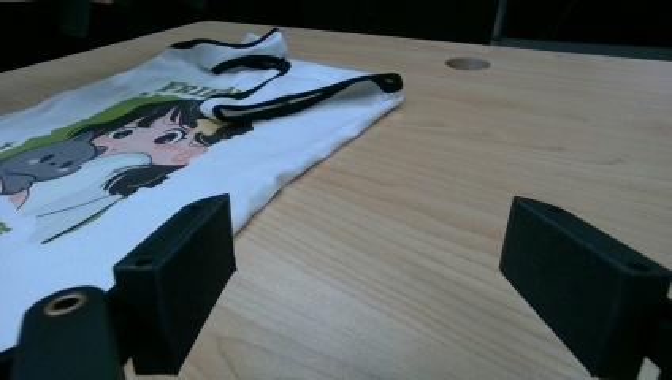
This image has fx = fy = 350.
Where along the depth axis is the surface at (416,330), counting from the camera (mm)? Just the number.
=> 137
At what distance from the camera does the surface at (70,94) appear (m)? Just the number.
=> 0.36
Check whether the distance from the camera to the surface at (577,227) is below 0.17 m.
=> Yep
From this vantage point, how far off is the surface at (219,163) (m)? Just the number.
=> 0.24
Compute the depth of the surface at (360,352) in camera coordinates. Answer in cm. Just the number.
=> 13
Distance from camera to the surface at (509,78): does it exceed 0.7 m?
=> Nope
